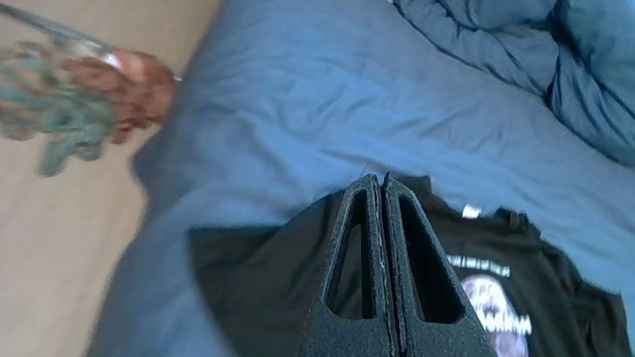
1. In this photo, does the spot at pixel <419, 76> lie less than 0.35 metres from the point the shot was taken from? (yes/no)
No.
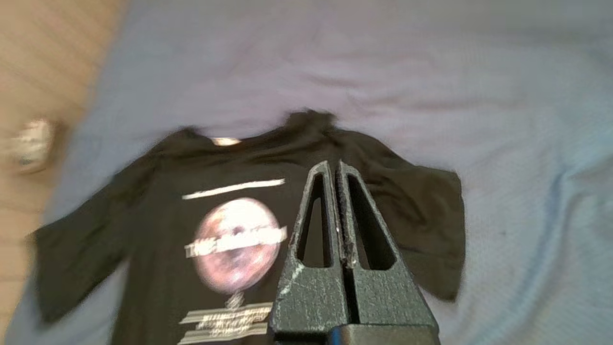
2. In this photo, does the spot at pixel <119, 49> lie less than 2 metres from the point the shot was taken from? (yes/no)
Yes.
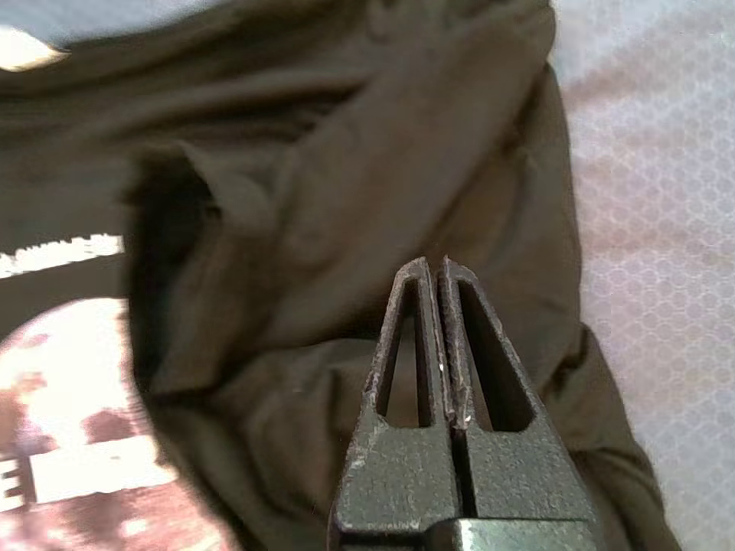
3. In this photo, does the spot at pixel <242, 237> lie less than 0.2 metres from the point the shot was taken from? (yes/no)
Yes.
